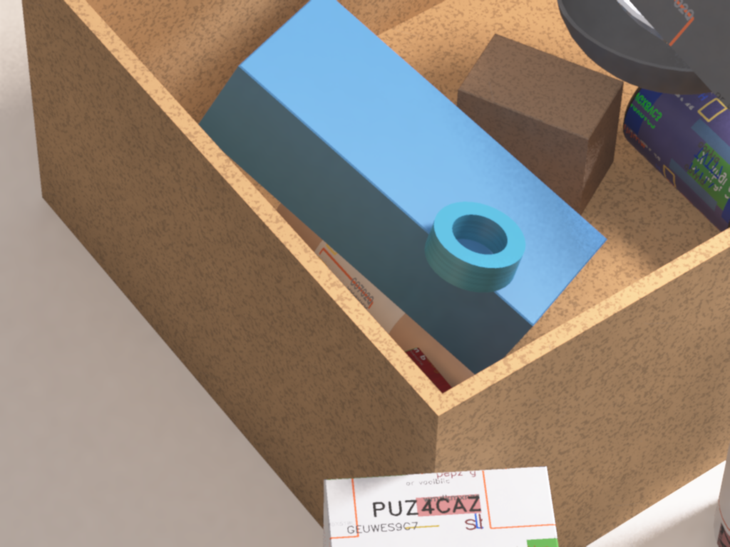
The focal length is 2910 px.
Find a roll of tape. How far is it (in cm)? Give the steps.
Pixel: (467, 261)
Edges: (430, 229), (518, 264)
Span in the image = √((518 − 430)² + (264 − 229)²) = 95 px
Physical span ≈ 5.2 cm
Depth = focal length × physical span / span in the image = 2910 × 5.2 / 95 = 159.3 cm
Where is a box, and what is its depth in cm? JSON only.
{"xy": [546, 115], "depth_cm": 176.5}
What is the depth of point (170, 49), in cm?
178.3
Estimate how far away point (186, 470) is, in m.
1.693
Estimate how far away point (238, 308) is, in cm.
161.8
